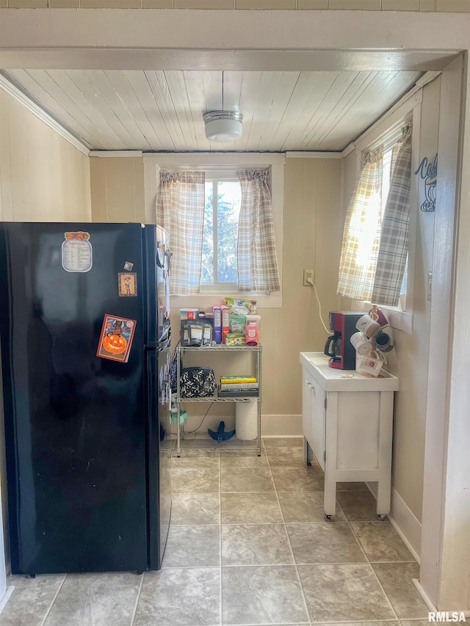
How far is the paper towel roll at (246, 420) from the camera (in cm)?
308.0
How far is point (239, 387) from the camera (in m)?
2.97
